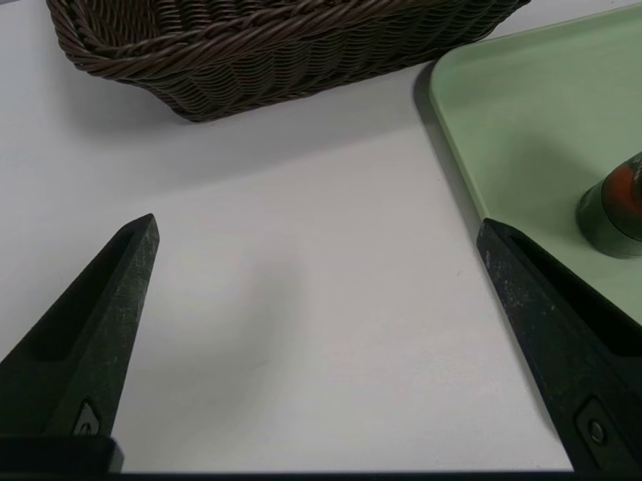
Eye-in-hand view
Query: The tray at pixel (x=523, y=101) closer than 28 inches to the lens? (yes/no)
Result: yes
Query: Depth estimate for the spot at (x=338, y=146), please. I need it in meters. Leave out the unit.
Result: 0.292
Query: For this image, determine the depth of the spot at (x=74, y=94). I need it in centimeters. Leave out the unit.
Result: 31.1
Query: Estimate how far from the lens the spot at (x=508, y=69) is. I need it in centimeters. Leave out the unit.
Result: 31.0
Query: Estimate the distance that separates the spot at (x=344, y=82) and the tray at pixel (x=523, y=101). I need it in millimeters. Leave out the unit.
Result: 121
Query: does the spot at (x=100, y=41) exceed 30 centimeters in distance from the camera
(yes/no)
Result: no
